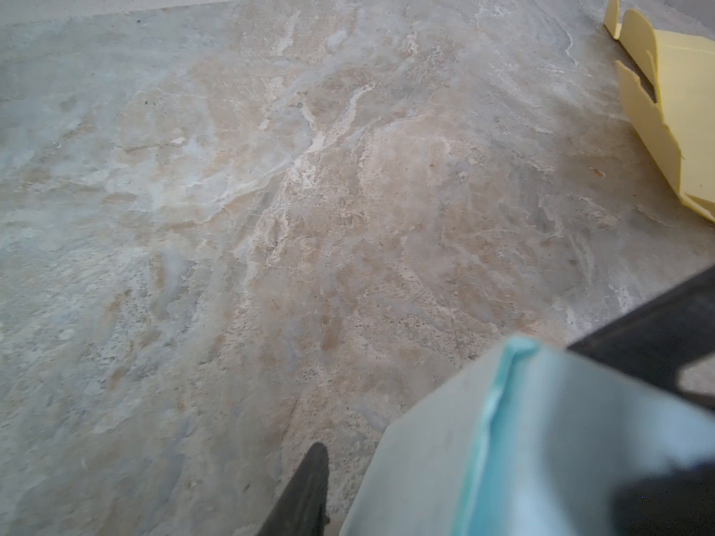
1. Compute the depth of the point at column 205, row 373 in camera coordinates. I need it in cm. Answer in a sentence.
The distance between the lens and the point at column 205, row 373 is 13.0 cm.
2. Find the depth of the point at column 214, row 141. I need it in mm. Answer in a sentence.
The point at column 214, row 141 appears at a camera distance of 204 mm.
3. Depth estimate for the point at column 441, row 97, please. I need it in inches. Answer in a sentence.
The point at column 441, row 97 lies at roughly 9.7 in from the camera.
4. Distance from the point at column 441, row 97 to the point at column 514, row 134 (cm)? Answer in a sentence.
The 3D distance between the point at column 514, row 134 and the point at column 441, row 97 comes to 6.5 cm.
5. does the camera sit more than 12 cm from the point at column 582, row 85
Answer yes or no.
yes
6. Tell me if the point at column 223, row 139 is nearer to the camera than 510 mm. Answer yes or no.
yes
